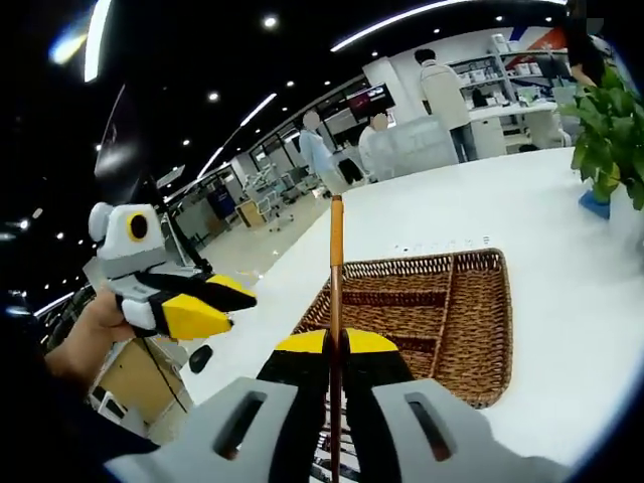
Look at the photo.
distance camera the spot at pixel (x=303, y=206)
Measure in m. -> 4.462 m
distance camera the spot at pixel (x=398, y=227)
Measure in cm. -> 60.2 cm
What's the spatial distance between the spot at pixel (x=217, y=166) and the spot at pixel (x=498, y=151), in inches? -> 263.6 in
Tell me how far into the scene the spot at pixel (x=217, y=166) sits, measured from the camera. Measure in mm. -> 5532 mm
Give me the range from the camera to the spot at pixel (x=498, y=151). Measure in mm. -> 1736 mm
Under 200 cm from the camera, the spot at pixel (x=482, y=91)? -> no
